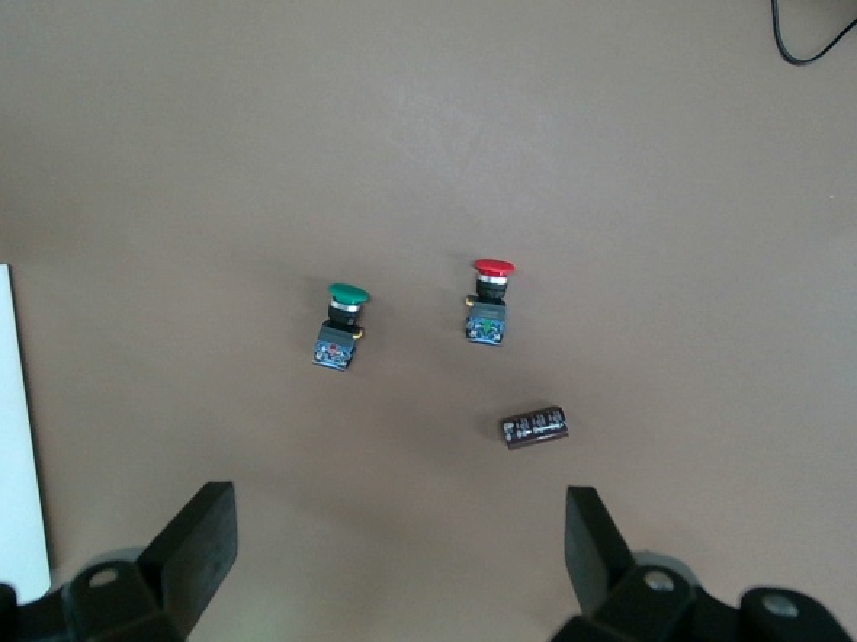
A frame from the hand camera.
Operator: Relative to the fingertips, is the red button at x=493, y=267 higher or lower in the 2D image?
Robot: The red button at x=493, y=267 is higher in the 2D image.
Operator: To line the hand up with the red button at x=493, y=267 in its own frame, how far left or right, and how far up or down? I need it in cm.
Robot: Move the gripper 6.0 cm to the right and 4.3 cm up.
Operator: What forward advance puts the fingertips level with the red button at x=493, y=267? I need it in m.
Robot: About 0.366 m.
